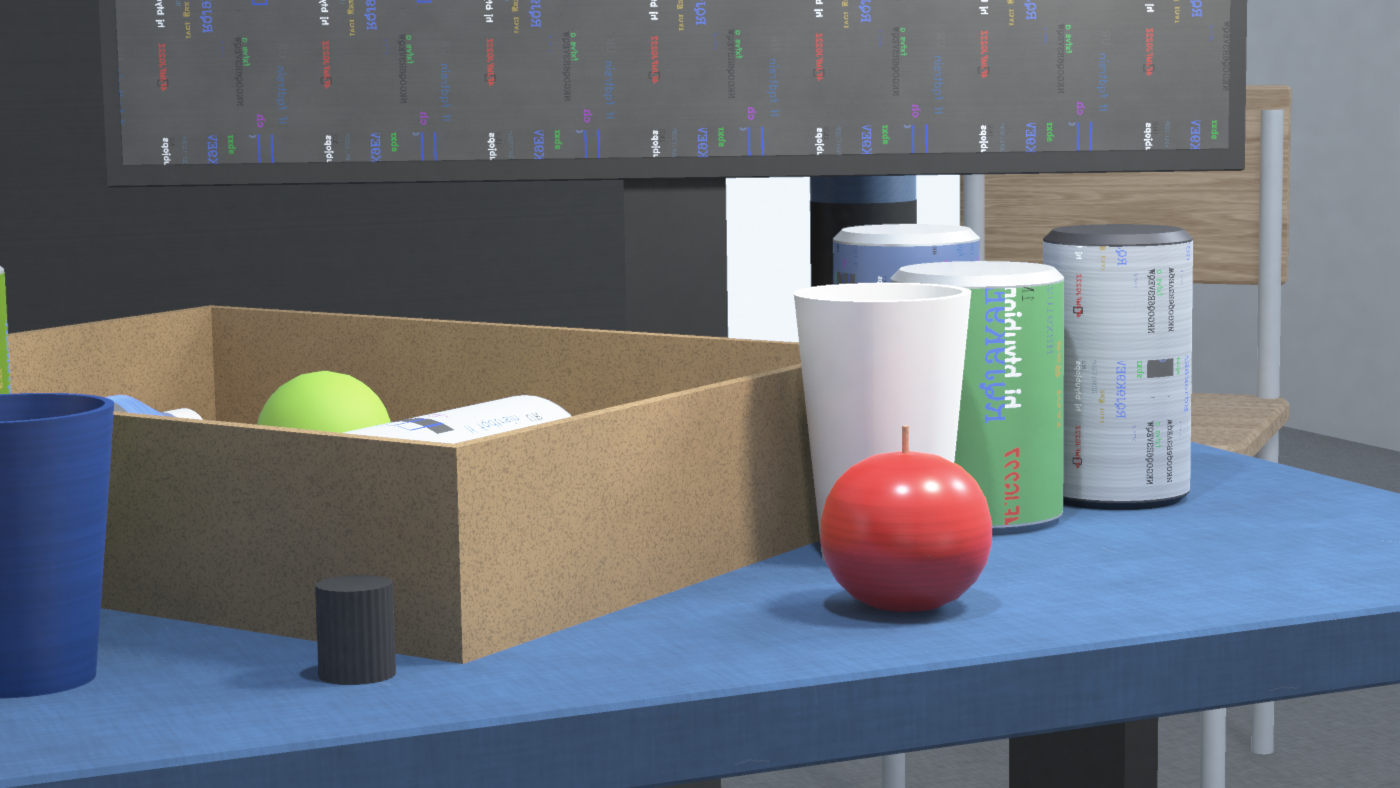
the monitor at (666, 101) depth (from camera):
4.5 ft
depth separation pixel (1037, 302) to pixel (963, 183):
7.4 ft
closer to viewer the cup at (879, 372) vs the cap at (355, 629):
the cap
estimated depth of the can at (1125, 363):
3.7 ft
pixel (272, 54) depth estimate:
4.5 ft
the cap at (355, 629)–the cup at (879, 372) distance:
0.8 ft
